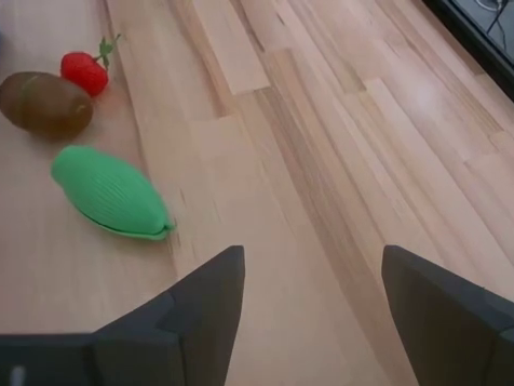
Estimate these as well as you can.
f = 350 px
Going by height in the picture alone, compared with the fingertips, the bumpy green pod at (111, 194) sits higher.
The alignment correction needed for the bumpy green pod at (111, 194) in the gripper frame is 128 mm to the left and 26 mm down.
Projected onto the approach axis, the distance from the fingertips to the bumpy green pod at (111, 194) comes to 127 mm.
